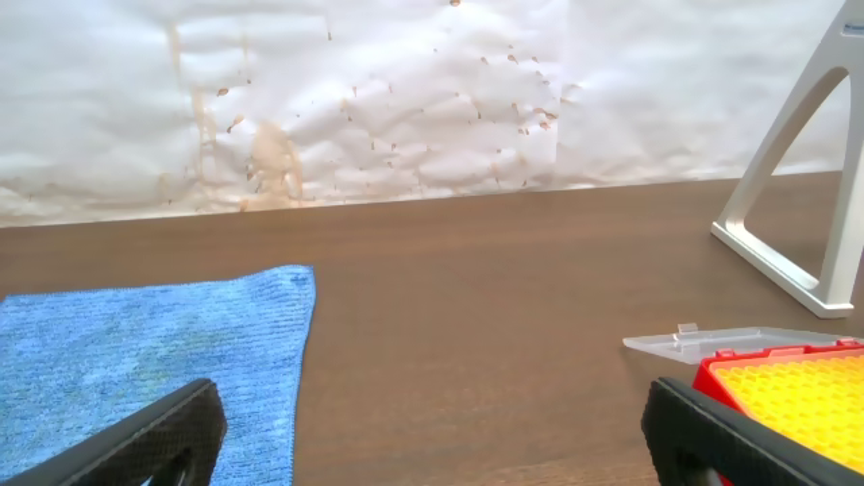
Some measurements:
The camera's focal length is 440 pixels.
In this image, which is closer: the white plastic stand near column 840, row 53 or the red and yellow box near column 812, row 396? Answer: red and yellow box
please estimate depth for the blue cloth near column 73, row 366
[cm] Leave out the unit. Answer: 34.3
